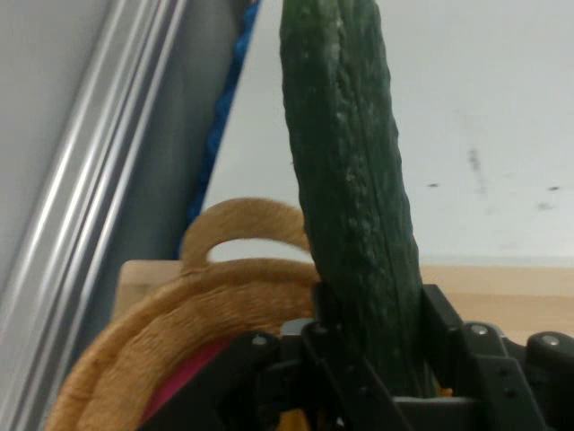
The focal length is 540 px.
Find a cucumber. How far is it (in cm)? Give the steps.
Location: (354, 197)
Endpoints: (301, 207), (404, 191)
Size in the image = sqrt((404 - 301)**2 + (207 - 191)**2) = 104 px
True size ~ 3.0 cm
Distance from the camera = focal length * true size / size in the image = 540 * 3.0 / 104 = 15.6 cm
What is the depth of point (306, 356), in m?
0.13
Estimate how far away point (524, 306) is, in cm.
35.6
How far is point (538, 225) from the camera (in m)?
0.40
